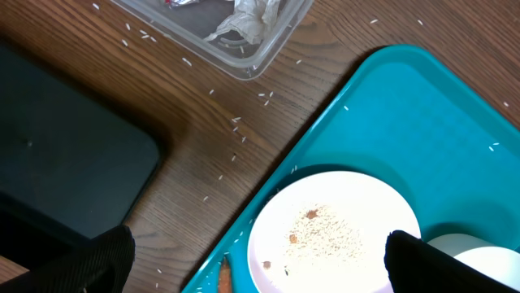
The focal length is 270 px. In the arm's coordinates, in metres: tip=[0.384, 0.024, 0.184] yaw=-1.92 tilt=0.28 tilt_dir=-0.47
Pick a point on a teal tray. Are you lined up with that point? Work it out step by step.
Teal tray: pixel (414, 134)
Spot straight below the gripper: (253, 146)
Gap right in the image ≈ 0.171 m
Gap up in the image ≈ 0.015 m
Image right, in the arm's axes = (cos(yaw), sin(yaw)) = (cos(-1.92), sin(-1.92)) = (-0.342, -0.940)
Image up, in the arm's axes = (-sin(yaw), cos(yaw)) = (0.940, -0.342)
Move = gap right × image right + gap up × image up = 0.171 × (-0.342, -0.940) + 0.015 × (0.940, -0.342) = (-0.044, -0.166) m
Goal = tip + move = (0.384, 0.024) + (-0.044, -0.166) = (0.340, -0.142) m
Length of the move = √((-0.044)² + (-0.166)²) = 0.172 m
Lined up (within 0.02 m)? 0.172 ≥ 0.02, so no
